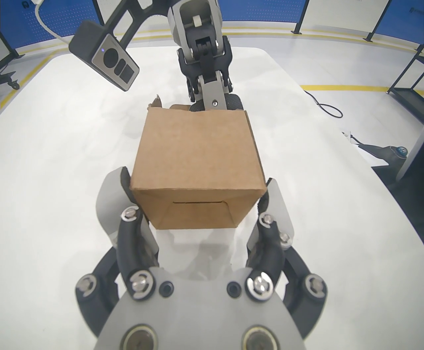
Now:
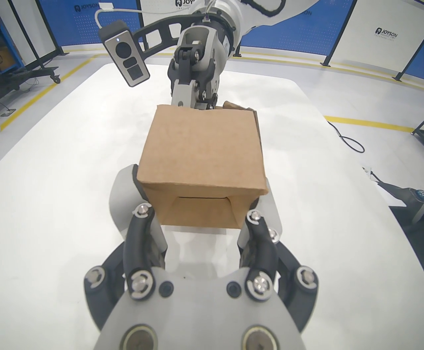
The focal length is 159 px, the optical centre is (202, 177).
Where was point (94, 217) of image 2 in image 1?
[49, 233]
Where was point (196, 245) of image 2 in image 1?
[167, 246]
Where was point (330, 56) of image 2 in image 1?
[300, 23]
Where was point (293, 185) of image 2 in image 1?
[271, 161]
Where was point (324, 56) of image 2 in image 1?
[294, 24]
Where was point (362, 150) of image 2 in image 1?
[340, 115]
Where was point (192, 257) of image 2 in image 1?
[164, 260]
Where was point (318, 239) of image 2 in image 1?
[302, 216]
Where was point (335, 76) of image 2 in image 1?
[307, 43]
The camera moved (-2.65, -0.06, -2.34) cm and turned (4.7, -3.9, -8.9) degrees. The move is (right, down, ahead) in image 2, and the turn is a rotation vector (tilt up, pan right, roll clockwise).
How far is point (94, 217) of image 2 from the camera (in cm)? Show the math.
In image 1: (49, 233)
Lens distortion: too large to triangulate
Depth: about 17.8 cm
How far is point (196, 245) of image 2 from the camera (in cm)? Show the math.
In image 1: (167, 246)
Lens distortion: small
Without the rotation = (167, 246) rotated by (-4.7, 3.9, 8.9) degrees = (166, 255)
Shift in x = 166 - 196 = -30 px
Pixels from centre = 166 - 202 = -36 px
Depth = (focal length * move right - pixels from centre * move ahead) / shift = (159 * (-2.65) - (-36) * (-2.34)) / (-30) = (-421.35 - 84.24) / (-30) = -505.59 / (-30) = 16.9 cm
